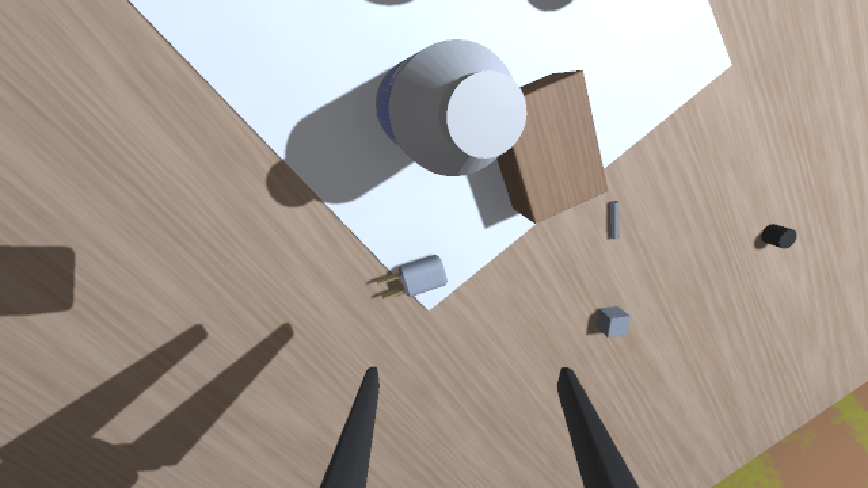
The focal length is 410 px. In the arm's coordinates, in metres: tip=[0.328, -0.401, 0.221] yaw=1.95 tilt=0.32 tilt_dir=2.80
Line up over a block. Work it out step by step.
Block: at (554, 149)
Going straight down, the gripper lands at: (400, 223)
Error right in the picture ≈ 0.095 m
Error up in the picture ≈ 0.056 m
Picture right, in the arm's axes = (cos(yaw), sin(yaw)) = (cos(1.95), sin(1.95)) = (-0.370, 0.929)
Picture up, in the arm's axes = (-sin(yaw), cos(yaw)) = (-0.929, -0.370)
Move = error right × picture right + error up × picture up = 0.095 × (-0.370, 0.929) + 0.056 × (-0.929, -0.370) = (-0.087, 0.068) m
New position = tip + move = (0.328, -0.401) + (-0.087, 0.068) = (0.241, -0.333) m
Distance to move = √((-0.087)² + 0.068²) = 0.110 m
Lined up before the move (within 0.02 m)? 0.110 ≥ 0.02, so no
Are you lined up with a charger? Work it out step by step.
Charger: at (418, 277)
Going straight down, the gripper lands at: (400, 223)
Error right in the picture ≈ 0.009 m
Error up in the picture ≈ -0.036 m
Picture right, in the arm's axes = (cos(yaw), sin(yaw)) = (cos(1.95), sin(1.95)) = (-0.370, 0.929)
Picture up, in the arm's axes = (-sin(yaw), cos(yaw)) = (-0.929, -0.370)
Move = error right × picture right + error up × picture up = 0.009 × (-0.370, 0.929) + (-0.036) × (-0.929, -0.370) = (0.030, 0.022) m
New position = tip + move = (0.328, -0.401) + (0.030, 0.022) = (0.358, -0.379) m
Distance to move = √(0.030² + 0.022²) = 0.037 m
Lined up (within 0.02 m)? 0.037 ≥ 0.02, so no
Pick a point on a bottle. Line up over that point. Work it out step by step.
Bottle: at (465, 107)
Going straight down, the gripper lands at: (400, 223)
Error right in the picture ≈ 0.007 m
Error up in the picture ≈ 0.085 m
Picture right, in the arm's axes = (cos(yaw), sin(yaw)) = (cos(1.95), sin(1.95)) = (-0.370, 0.929)
Picture up, in the arm's axes = (-sin(yaw), cos(yaw)) = (-0.929, -0.370)
Move = error right × picture right + error up × picture up = 0.007 × (-0.370, 0.929) + 0.085 × (-0.929, -0.370) = (-0.082, -0.025) m
New position = tip + move = (0.328, -0.401) + (-0.082, -0.025) = (0.246, -0.426) m
Distance to move = √((-0.082)² + (-0.025)²) = 0.086 m
Lined up before the move (within 0.02 m)? 0.086 ≥ 0.02, so no
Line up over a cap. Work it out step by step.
Cap: at (779, 236)
Going straight down, the gripper lands at: (400, 223)
Error right in the picture ≈ 0.336 m
Error up in the picture ≈ -0.030 m
Picture right, in the arm's axes = (cos(yaw), sin(yaw)) = (cos(1.95), sin(1.95)) = (-0.370, 0.929)
Picture up, in the arm's axes = (-sin(yaw), cos(yaw)) = (-0.929, -0.370)
Move = error right × picture right + error up × picture up = 0.336 × (-0.370, 0.929) + (-0.030) × (-0.929, -0.370) = (-0.096, 0.323) m
New position = tip + move = (0.328, -0.401) + (-0.096, 0.323) = (0.232, -0.078) m
Distance to move = √((-0.096)² + 0.323²) = 0.337 m
Lined up before the move (within 0.02 m)? 0.337 ≥ 0.02, so no
